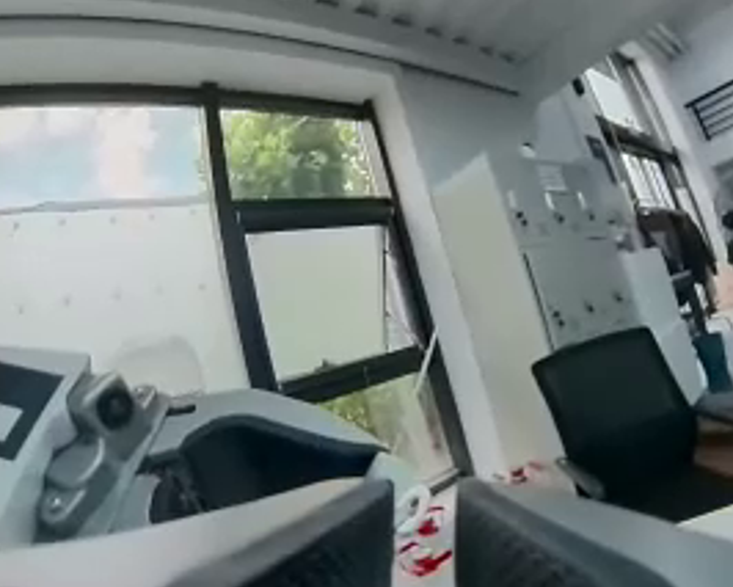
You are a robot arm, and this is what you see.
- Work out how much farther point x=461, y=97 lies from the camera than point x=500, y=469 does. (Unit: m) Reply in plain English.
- Relative to the camera, point x=461, y=97 is deeper than point x=500, y=469 by 0.51 metres.
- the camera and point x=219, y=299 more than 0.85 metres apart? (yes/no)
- Yes
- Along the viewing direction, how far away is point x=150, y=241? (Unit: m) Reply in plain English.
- In this image, the depth of point x=150, y=241 is roughly 1.70 metres.
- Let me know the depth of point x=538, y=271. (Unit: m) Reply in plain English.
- In this image, the depth of point x=538, y=271 is roughly 1.63 metres.
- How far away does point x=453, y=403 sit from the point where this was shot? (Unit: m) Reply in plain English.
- The estimated depth of point x=453, y=403 from the camera is 2.11 metres.
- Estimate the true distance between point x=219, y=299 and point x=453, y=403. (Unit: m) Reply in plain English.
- Straight-line distance, point x=219, y=299 to point x=453, y=403: 1.26 metres.
